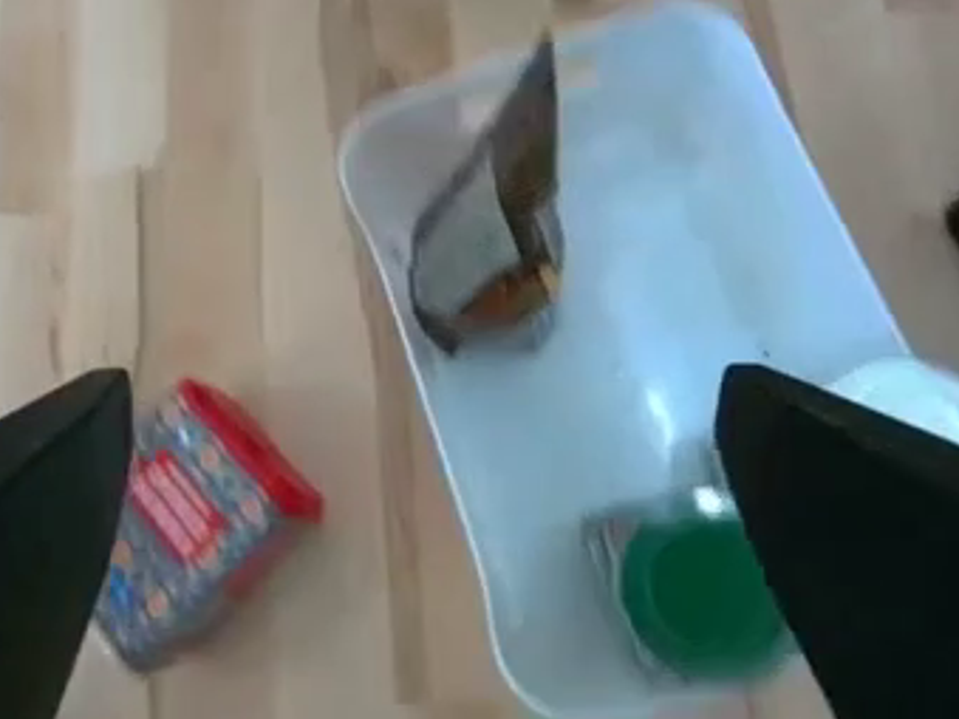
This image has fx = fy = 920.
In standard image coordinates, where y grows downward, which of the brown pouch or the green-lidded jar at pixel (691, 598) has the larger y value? the green-lidded jar
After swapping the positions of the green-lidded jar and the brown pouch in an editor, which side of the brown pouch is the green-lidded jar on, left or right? left
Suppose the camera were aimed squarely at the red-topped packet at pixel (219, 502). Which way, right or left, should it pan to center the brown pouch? right
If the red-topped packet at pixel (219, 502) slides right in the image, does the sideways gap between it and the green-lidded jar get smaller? yes
